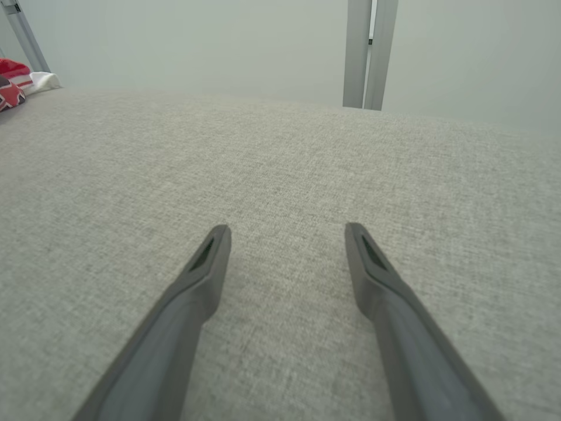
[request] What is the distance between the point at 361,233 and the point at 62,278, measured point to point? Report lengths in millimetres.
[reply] It's about 112 mm.
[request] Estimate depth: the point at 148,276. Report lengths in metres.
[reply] It's roughly 0.11 m from the lens.
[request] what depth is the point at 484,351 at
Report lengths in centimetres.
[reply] 8 cm.
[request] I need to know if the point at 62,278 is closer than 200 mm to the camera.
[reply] Yep
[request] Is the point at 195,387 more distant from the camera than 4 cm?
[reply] Yep
